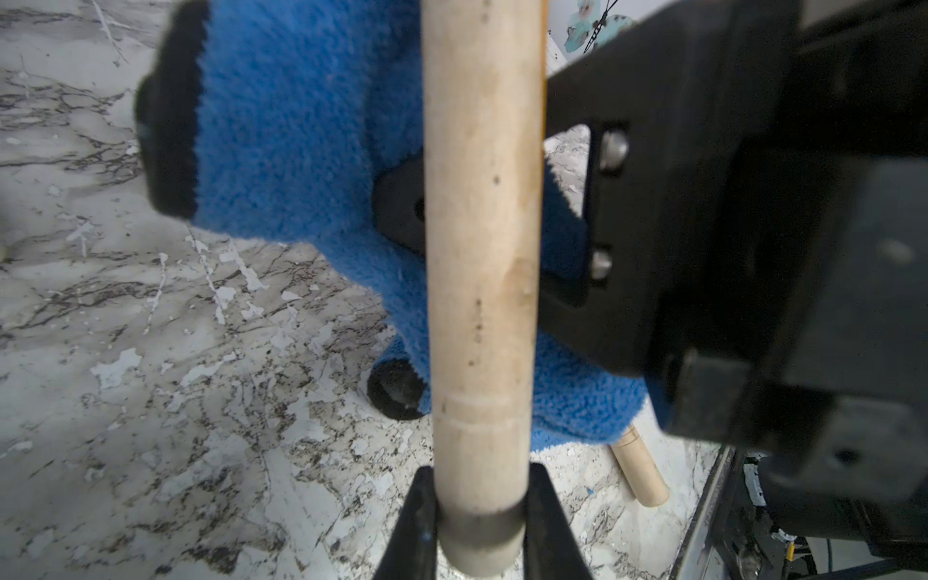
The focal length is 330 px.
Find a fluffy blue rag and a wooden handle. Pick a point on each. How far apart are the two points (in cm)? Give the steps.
Fluffy blue rag: pixel (311, 109), depth ≈ 6.6 cm
Wooden handle: pixel (481, 37), depth ≈ 4.8 cm
Gap in the image plane ≈ 3.4 cm
Depth gap = 6.6 - 4.8 = 1.8 cm
Straight-line distance = sqrt(gap in the image plane^2 + depth gap^2) = sqrt(3.4^2 + 1.8^2) = 3.8 cm
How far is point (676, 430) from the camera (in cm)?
5.9
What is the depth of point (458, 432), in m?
0.065
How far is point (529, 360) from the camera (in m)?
0.065
